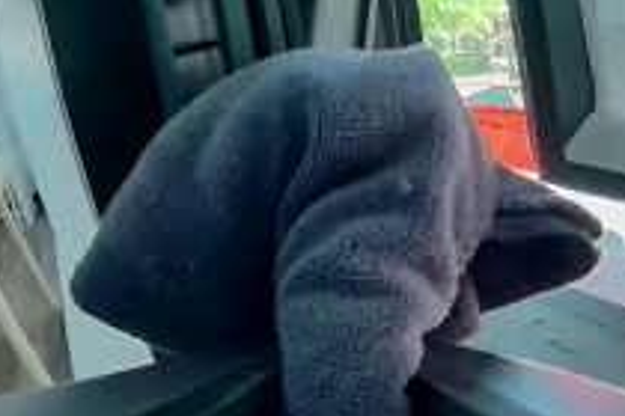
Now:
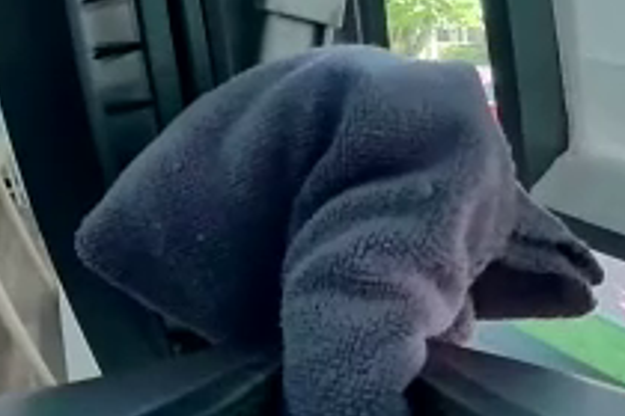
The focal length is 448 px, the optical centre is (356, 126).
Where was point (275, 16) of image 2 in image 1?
out of view
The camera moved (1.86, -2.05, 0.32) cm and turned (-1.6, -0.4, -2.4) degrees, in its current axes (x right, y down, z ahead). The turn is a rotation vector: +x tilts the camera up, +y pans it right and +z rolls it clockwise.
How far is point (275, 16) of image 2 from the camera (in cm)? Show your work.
Match in image 1: out of view, so can't triangulate
Depth by eye ≈ 13.8 cm
